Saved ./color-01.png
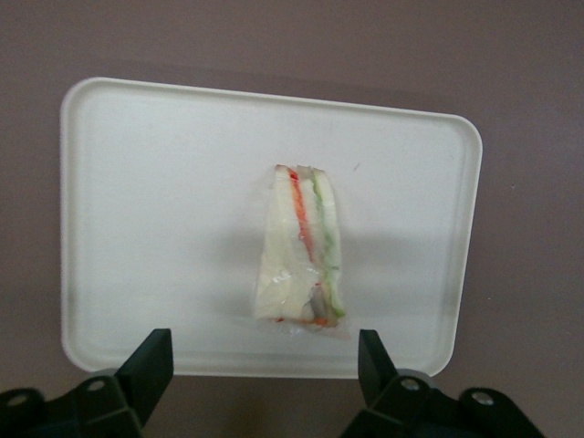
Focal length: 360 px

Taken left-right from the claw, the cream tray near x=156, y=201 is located 11.1 centimetres left.
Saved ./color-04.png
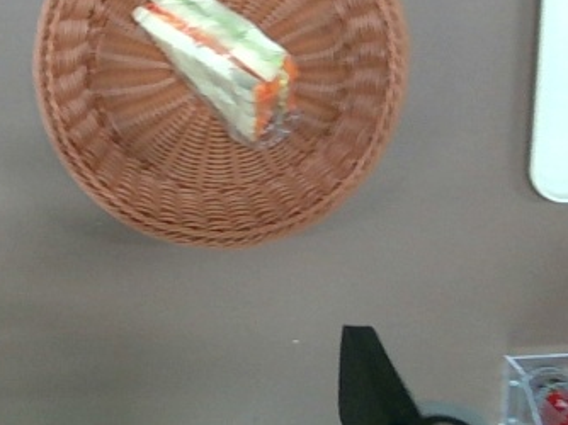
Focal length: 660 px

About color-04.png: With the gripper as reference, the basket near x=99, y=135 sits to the left.
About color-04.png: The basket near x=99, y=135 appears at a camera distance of 55.8 centimetres.
